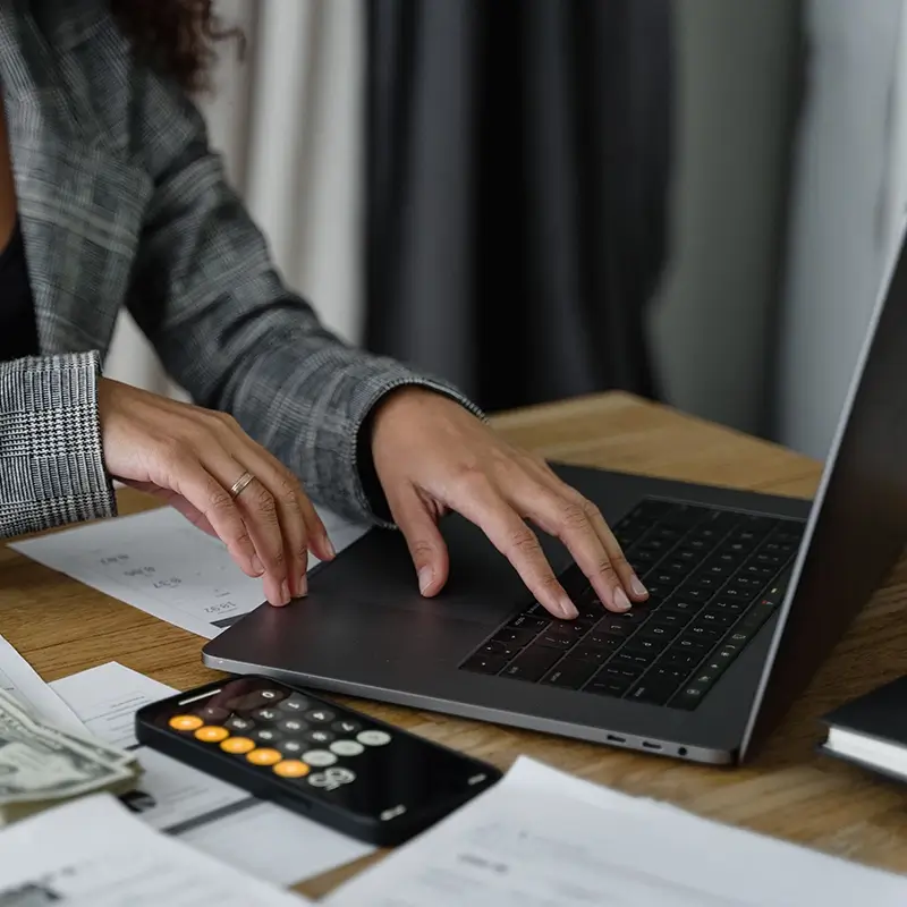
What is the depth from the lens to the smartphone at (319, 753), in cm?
107.5
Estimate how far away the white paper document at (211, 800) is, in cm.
104.0
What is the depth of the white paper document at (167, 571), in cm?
133.3
